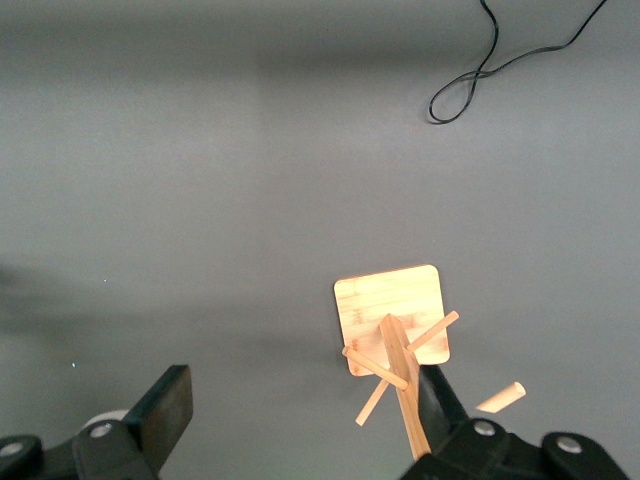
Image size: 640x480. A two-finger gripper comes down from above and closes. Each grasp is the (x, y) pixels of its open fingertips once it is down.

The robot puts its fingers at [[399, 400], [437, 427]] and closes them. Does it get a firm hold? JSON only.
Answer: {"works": true}

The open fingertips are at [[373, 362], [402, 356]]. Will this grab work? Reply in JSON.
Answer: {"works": false, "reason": "off_balance"}

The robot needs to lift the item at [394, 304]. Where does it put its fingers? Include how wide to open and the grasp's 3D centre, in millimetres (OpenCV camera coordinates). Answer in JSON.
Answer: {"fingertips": [[396, 438], [429, 426]], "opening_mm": 32, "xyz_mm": [80, 171, 344]}

